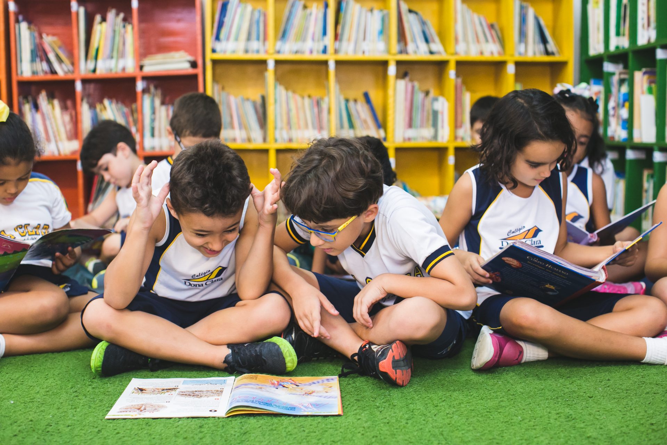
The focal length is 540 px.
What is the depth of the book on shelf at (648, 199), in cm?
275.0
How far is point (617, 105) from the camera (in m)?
2.84
